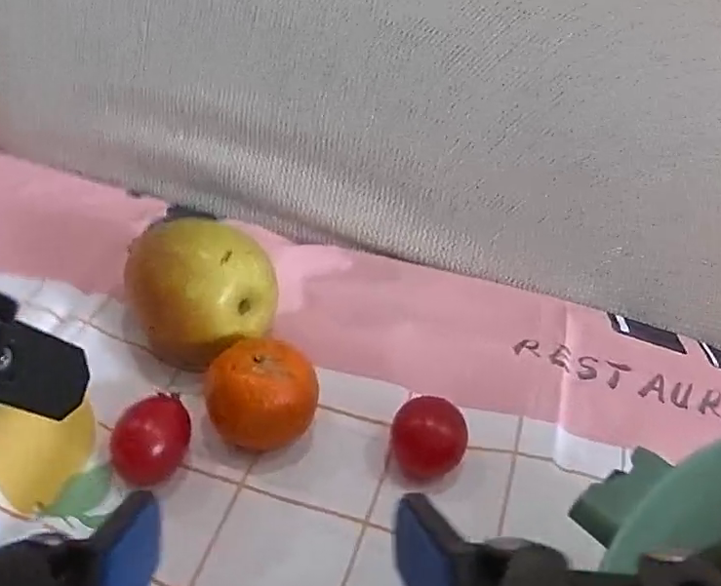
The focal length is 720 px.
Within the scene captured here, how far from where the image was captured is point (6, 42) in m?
0.447

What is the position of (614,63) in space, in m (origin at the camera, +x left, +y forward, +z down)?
(-0.136, 0.363, -0.122)

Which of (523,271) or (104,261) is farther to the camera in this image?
(523,271)

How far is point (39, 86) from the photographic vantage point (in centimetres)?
45.0

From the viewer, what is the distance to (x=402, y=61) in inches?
15.27

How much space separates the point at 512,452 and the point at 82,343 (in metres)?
0.189

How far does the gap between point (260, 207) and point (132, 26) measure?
0.140 m

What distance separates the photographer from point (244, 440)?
0.879 feet

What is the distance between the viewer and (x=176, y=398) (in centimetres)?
27.0

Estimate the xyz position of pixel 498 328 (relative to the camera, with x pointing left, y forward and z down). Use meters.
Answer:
(-0.067, 0.355, 0.017)

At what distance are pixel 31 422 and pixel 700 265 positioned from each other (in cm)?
34.5

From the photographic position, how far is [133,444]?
250 millimetres

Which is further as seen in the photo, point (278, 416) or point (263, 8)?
point (263, 8)

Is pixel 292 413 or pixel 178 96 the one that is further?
pixel 178 96

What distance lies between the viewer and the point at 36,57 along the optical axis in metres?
0.444

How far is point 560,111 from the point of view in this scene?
1.235 ft

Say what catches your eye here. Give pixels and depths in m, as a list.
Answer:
- orange [262,392]: 0.264 m

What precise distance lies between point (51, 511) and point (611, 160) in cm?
31.9
